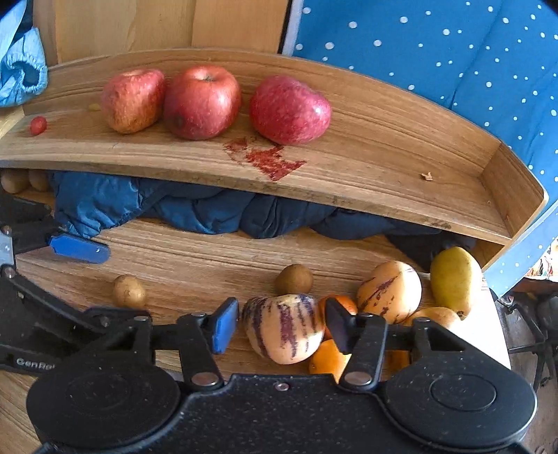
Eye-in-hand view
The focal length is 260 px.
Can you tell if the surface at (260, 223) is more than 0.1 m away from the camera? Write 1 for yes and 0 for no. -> 1
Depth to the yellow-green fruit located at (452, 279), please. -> 19.5 cm.
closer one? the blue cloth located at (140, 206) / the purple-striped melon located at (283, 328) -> The purple-striped melon.
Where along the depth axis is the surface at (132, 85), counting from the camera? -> 15.9 cm.
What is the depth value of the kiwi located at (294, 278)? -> 19.1 cm.
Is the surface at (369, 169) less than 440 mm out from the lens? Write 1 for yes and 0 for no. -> 1
